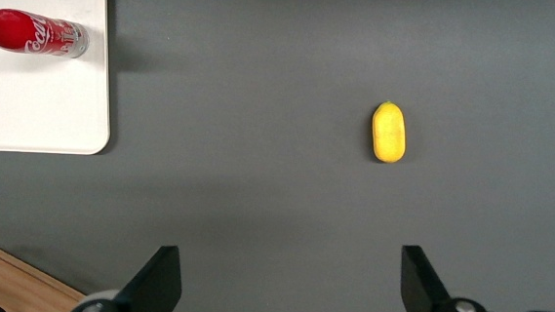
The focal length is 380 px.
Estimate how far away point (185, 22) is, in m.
0.559
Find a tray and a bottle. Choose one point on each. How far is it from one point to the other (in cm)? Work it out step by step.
Tray: at (50, 99), depth ≈ 57.4 cm
Bottle: at (19, 31), depth ≈ 44.1 cm
Offset across the image ≈ 9.2 cm
Depth offset = 57.4 - 44.1 = 13.3 cm
Total distance = √(offset across the image² + depth offset²) = √(9.2² + 13.3²) = 16.2 cm
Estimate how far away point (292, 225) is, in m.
0.592
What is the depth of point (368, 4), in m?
0.552
